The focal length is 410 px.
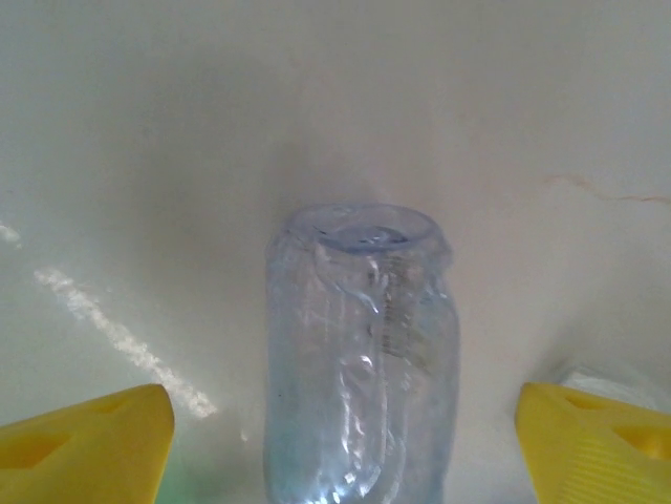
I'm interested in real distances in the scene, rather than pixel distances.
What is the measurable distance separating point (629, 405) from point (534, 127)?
0.093 m

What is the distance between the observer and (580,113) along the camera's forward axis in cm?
14.0

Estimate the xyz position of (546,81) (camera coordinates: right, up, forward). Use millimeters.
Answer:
(68, 55, 132)

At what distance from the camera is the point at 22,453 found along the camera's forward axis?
7.1cm

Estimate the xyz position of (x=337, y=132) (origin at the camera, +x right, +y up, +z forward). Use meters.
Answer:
(0.000, 0.035, 0.120)

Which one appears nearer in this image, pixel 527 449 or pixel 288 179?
pixel 527 449

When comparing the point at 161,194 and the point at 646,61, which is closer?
the point at 161,194

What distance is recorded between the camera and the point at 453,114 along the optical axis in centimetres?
12.8

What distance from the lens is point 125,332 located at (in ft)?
0.405

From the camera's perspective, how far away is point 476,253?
0.147m

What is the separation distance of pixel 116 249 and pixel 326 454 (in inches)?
3.86

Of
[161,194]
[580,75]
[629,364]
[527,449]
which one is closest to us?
[527,449]

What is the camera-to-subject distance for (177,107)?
10.7 cm

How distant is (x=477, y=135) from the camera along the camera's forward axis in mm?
132

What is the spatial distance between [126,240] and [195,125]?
3.8 cm

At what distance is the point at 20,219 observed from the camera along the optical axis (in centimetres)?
10.6

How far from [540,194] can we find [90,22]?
0.473ft
